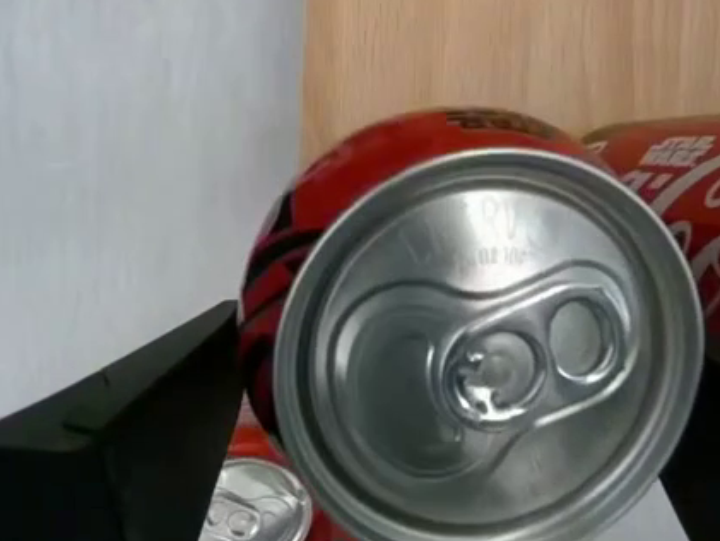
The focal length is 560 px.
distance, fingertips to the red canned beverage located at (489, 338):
3.7 centimeters.
